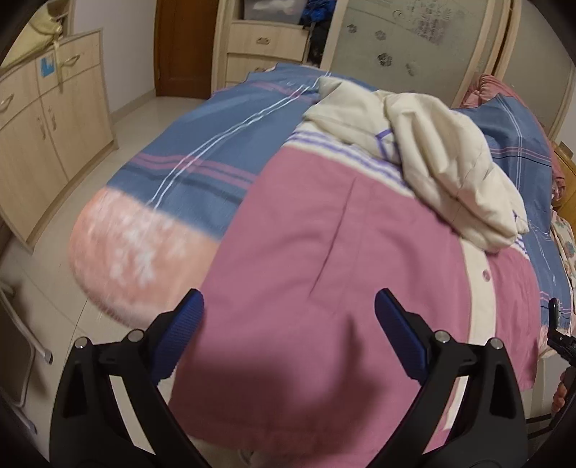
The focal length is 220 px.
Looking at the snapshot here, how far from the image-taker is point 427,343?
0.064 m

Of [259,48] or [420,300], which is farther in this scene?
[259,48]

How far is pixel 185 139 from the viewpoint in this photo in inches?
10.45

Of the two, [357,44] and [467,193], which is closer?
[467,193]

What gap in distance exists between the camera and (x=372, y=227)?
0.181 m

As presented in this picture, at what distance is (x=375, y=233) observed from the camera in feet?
0.584

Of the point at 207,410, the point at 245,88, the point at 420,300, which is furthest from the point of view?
the point at 245,88

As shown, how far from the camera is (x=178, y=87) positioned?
1.491 meters

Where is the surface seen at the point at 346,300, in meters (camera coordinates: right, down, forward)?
(0.040, 0.048, 0.143)

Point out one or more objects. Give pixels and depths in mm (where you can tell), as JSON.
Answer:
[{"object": "blue plaid sheet", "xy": [201, 154], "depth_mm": 237}, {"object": "wardrobe", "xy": [414, 46]}, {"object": "large pink jacket", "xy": [341, 259], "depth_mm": 159}]

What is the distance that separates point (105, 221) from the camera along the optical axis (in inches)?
6.56

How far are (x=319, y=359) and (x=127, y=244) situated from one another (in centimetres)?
17.9

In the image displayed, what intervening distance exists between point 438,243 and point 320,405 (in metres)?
0.188

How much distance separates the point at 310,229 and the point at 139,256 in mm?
147

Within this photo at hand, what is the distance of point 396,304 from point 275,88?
0.490 metres

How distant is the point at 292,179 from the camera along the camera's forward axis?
0.206 m

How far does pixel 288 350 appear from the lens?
120 millimetres

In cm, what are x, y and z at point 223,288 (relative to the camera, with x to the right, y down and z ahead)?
(-4.5, 4.0, 14.5)
